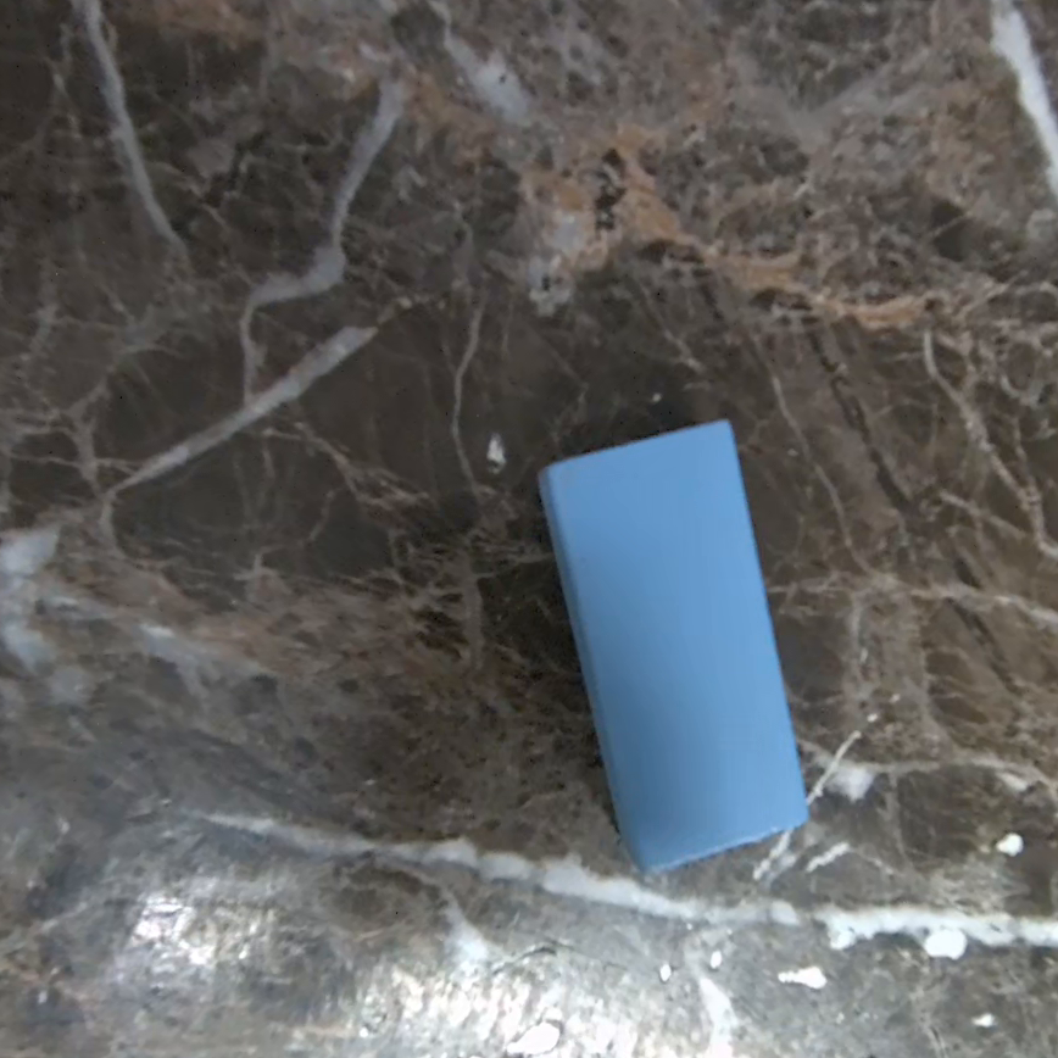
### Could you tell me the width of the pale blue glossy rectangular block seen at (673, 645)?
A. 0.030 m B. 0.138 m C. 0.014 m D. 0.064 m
A.

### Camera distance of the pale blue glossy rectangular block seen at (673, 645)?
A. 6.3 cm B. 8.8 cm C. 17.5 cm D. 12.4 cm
D.

